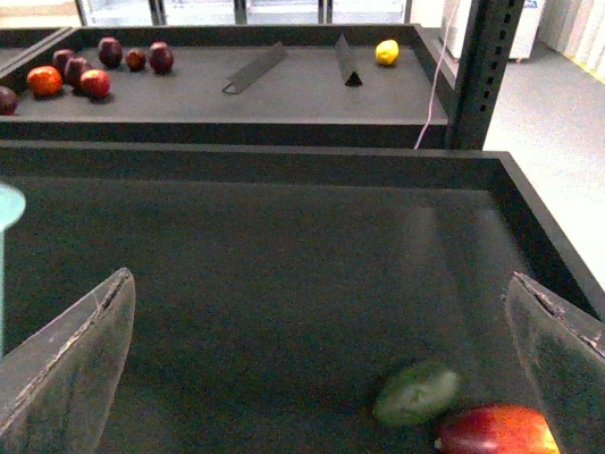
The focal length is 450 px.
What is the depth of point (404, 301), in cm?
61.2
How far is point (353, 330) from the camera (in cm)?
56.9
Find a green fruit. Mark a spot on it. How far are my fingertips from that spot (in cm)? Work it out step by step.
Where the fingertips would meet: at (318, 288), depth ≈ 10.0 cm
Green fruit: at (417, 394), depth ≈ 45.5 cm
Ahead = object depth − fingertip depth = 45.5 − 10.0 = 35.5 cm
Right of the fingertips ≈ 12.8 cm
Down from the fingertips ≈ 18.8 cm
Straight-line distance = √(ahead² + right² + down²) = √(35.5² + 12.8² + 18.8²) = 42.2 cm
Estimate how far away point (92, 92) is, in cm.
119.3
